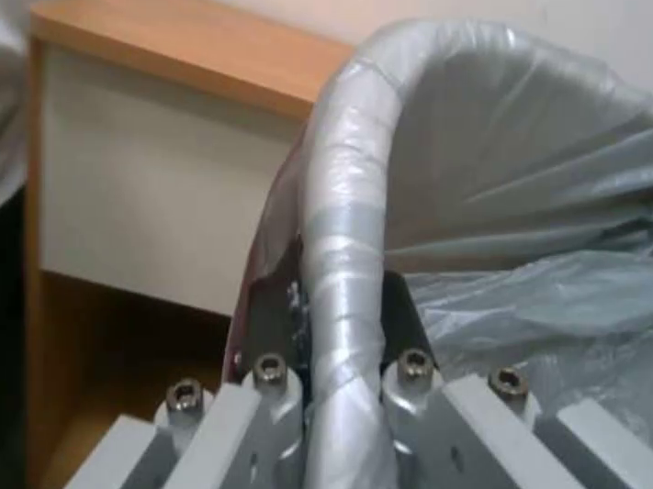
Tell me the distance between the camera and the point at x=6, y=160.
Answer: about 397 millimetres
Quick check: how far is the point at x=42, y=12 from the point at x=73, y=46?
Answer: about 30 millimetres
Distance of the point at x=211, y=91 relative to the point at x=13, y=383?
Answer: about 489 millimetres
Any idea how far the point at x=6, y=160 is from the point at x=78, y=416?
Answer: about 258 millimetres
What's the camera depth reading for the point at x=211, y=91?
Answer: about 321 millimetres
